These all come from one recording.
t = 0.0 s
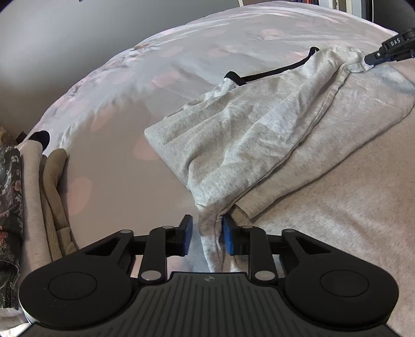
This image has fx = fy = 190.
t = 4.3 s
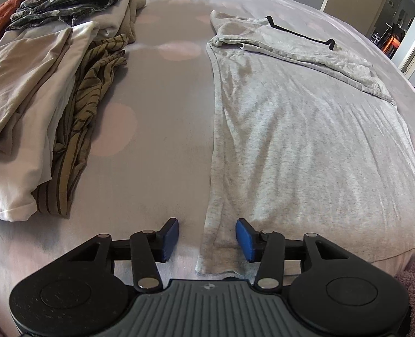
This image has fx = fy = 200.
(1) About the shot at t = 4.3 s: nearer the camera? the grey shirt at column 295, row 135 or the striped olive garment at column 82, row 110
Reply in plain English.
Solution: Checking the grey shirt at column 295, row 135 against the striped olive garment at column 82, row 110, the one with less depth is the striped olive garment.
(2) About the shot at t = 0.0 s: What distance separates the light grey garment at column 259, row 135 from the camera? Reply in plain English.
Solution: From where the picture was taken, the light grey garment at column 259, row 135 is about 18.8cm away.
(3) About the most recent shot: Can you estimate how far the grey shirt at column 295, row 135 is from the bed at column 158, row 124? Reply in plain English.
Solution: Straight-line distance, the bed at column 158, row 124 to the grey shirt at column 295, row 135: 15.6cm.
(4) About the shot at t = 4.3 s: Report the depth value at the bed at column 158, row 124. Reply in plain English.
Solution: The bed at column 158, row 124 appears at a camera distance of 21.0cm.
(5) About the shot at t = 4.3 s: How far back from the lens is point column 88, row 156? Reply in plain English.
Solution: The camera is separated from point column 88, row 156 by 18.3cm.
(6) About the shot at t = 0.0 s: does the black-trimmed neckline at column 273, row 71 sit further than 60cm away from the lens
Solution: no
